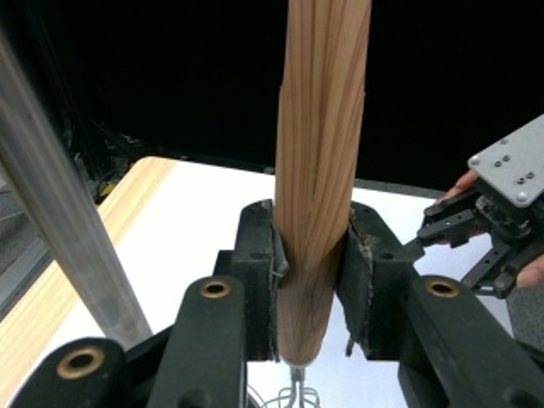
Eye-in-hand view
What depth does the camera see the spot at pixel (124, 198) at (cm)? Use a full sentence. Answer: The z-distance from the camera to the spot at pixel (124, 198) is 64.6 centimetres.
Which is closest to the camera between the spot at pixel (34, 310) and the spot at pixel (254, 269)? Use a full sentence. Answer: Between the spot at pixel (34, 310) and the spot at pixel (254, 269), the one closer to the camera is the spot at pixel (254, 269).
How far does the spot at pixel (368, 303) lie from the point of view of this shot (cm)? Use a full sentence. Answer: The depth of the spot at pixel (368, 303) is 7.8 centimetres.
Where along the depth axis is the spot at pixel (153, 362), counting from the camera (cm)? Use a full sentence. Answer: The camera sees the spot at pixel (153, 362) at a depth of 6.6 centimetres.
Could you estimate how far the spot at pixel (310, 114) is from the camera (cm)? Use a full sentence. Answer: The camera sees the spot at pixel (310, 114) at a depth of 7.7 centimetres.
